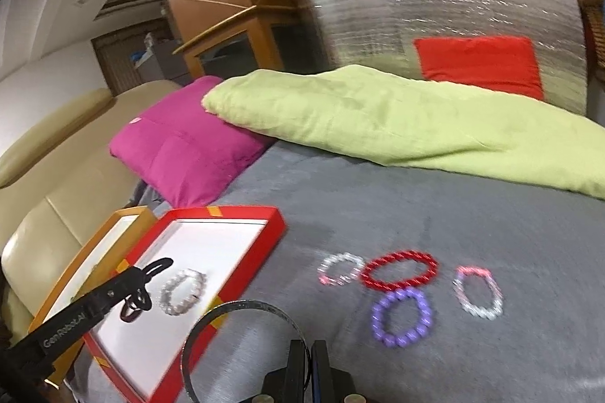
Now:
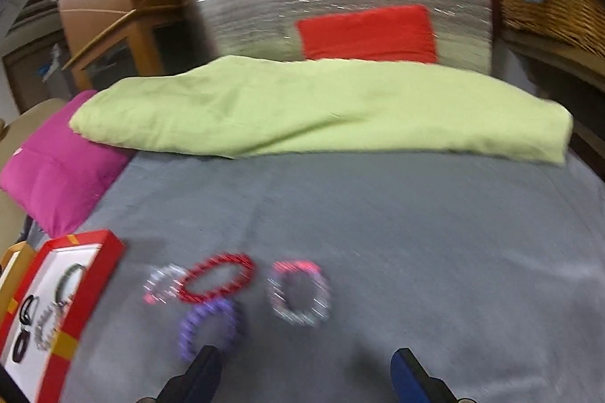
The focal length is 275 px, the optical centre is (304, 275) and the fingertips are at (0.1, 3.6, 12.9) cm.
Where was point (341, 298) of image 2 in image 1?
[508, 300]
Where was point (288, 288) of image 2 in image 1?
[467, 287]
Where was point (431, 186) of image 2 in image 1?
[558, 220]
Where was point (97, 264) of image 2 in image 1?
[261, 239]
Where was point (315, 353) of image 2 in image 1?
[495, 341]
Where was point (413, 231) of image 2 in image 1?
[551, 255]
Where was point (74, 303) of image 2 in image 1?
[234, 272]
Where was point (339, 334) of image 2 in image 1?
[512, 328]
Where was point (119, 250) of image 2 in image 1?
[282, 229]
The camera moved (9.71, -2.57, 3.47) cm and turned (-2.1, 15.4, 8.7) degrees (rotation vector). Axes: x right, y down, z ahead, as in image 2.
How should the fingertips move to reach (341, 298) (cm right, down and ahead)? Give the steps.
Same point in image 1: (508, 300)
Lens distortion: too large to triangulate
Depth by eye ≈ 19.7 cm
Right of the camera = (x - centre x) × depth / focal length = (341 - 304) × 19.7 / 275 = 2.7 cm
Down from the camera = (y - centre y) × depth / focal length = (298 - 275) × 19.7 / 275 = 1.6 cm
Offset = (right, down, depth) - fingertips = (2.7, 1.6, 19.7) - (0.1, 3.6, 12.9) = (2.6, -2.0, 6.8) cm
Is that point where the fingertips would close? no
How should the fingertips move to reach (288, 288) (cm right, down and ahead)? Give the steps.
Same point in image 1: (467, 287)
Lens distortion: too large to triangulate
Depth by eye ≈ 21.2 cm
Right of the camera = (x - centre x) × depth / focal length = (288 - 304) × 21.2 / 275 = -1.2 cm
Down from the camera = (y - centre y) × depth / focal length = (288 - 275) × 21.2 / 275 = 1.0 cm
Offset = (right, down, depth) - fingertips = (-1.2, 1.0, 21.2) - (0.1, 3.6, 12.9) = (-1.3, -2.6, 8.3) cm
Is that point where the fingertips would close? no
